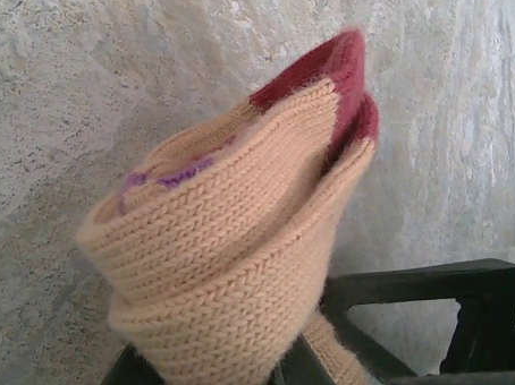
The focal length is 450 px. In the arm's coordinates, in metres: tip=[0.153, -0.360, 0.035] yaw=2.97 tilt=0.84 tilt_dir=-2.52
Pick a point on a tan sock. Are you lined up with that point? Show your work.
Tan sock: at (234, 261)
Going straight down, the gripper lands at: (145, 291)
Gap right in the image ≈ -0.022 m (measured parallel to the ground, though from here the point appears right of the landing spot)
Gap up in the image ≈ 0.016 m
Image right, in the arm's axes = (cos(yaw), sin(yaw)) = (cos(2.97), sin(2.97)) = (-0.985, 0.171)
Image up, in the arm's axes = (-sin(yaw), cos(yaw)) = (-0.171, -0.985)
Move = gap right × image right + gap up × image up = -0.022 × (-0.985, 0.171) + 0.016 × (-0.171, -0.985) = (0.019, -0.020) m
Target = tip + move = (0.153, -0.360) + (0.019, -0.020) = (0.172, -0.380) m
Distance to move = √(0.019² + (-0.020)²) = 0.028 m
Lined up (within 0.02 m)? 0.028 ≥ 0.02, so no
